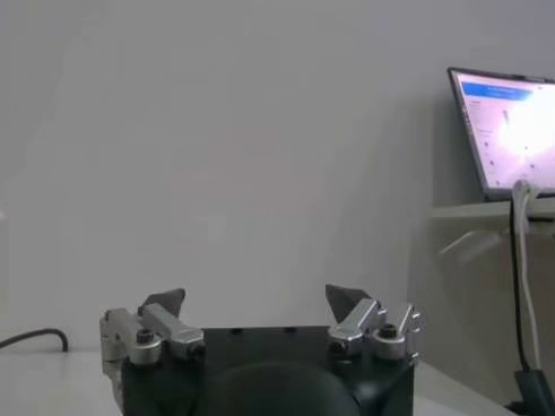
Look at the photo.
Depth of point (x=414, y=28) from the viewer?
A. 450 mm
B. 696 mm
B
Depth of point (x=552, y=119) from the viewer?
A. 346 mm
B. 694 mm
B
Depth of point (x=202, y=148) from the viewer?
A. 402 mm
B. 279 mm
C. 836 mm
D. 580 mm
D
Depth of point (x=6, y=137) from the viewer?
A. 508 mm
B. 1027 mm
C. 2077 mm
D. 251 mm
A
